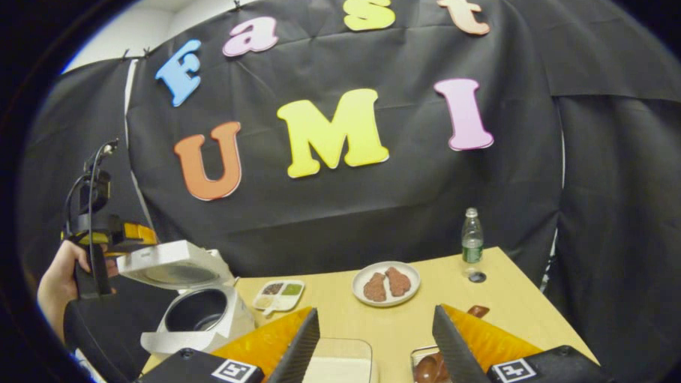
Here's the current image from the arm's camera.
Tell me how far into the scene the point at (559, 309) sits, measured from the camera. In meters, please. 0.633 meters.
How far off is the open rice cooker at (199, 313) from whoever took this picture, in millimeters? 494 millimeters.
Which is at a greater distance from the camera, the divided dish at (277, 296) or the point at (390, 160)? The point at (390, 160).
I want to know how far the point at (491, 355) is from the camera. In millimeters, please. 63 millimeters.
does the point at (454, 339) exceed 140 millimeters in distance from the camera Nope.
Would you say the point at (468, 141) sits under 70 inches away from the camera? Yep.
